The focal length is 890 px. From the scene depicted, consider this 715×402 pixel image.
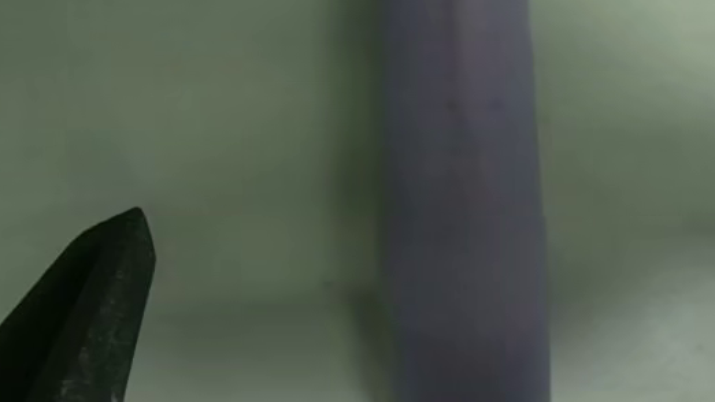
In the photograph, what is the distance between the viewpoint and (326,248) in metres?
0.135

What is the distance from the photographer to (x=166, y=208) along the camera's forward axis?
134mm

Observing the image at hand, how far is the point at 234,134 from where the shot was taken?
0.130 meters

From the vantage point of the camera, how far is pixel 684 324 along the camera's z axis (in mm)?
136

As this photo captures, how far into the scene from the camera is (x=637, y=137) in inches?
5.01

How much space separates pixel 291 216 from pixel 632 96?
5.3 centimetres

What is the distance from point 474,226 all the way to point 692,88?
0.129ft

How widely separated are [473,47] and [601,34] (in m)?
0.025

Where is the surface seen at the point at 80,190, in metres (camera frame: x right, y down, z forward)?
(-0.041, -0.001, 0.134)

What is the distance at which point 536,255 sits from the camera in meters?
0.117

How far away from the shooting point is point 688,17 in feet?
0.399

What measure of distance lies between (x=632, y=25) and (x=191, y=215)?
0.227ft

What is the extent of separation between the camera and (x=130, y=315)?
116 mm

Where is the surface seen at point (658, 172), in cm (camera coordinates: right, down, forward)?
(4.5, -0.4, 12.9)

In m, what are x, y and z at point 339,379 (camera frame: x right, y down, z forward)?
(-0.003, 0.029, 0.141)

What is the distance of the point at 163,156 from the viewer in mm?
132

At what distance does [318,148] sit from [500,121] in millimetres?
31

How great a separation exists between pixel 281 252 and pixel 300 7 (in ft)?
0.119
